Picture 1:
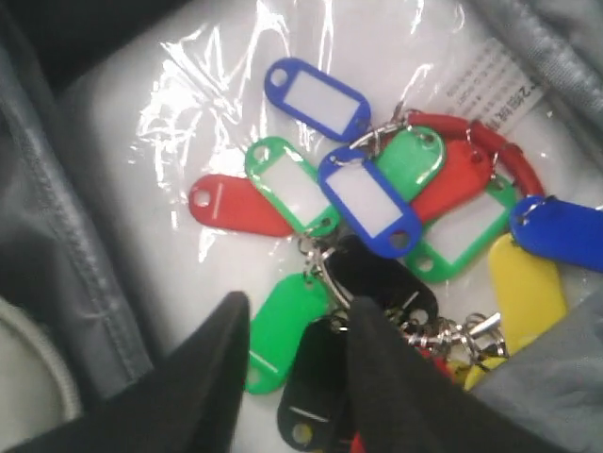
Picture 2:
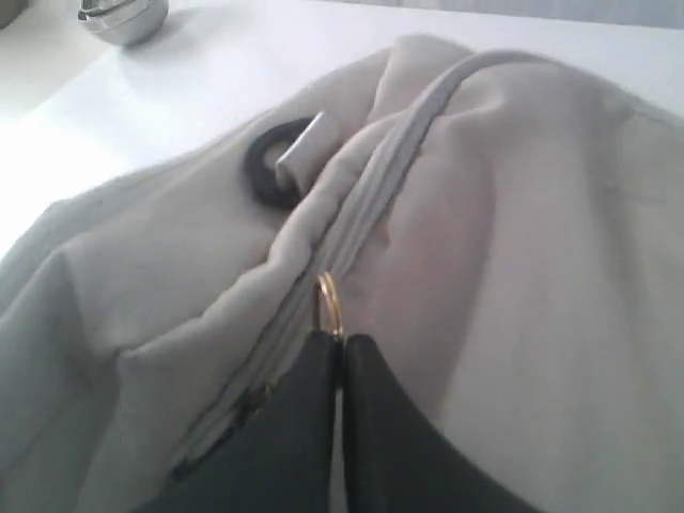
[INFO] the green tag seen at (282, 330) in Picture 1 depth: 17.0 cm
